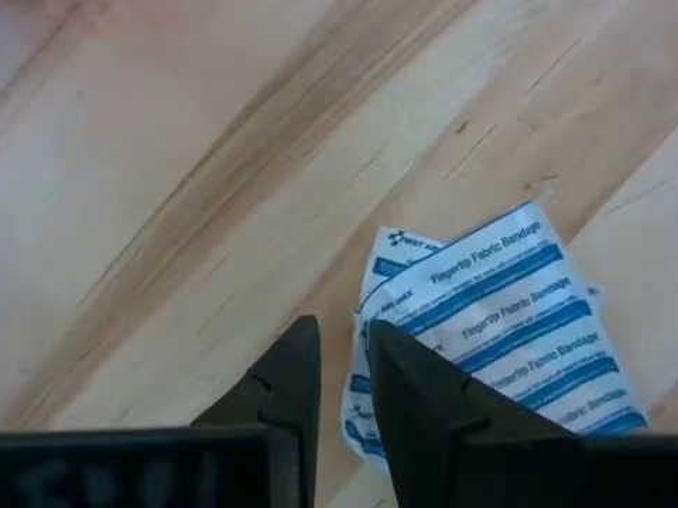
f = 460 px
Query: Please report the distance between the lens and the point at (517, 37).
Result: 12.1 cm
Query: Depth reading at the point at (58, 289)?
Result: 12.2 cm
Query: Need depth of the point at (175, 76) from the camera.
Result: 12.0 cm
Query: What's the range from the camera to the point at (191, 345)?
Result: 12.2 cm
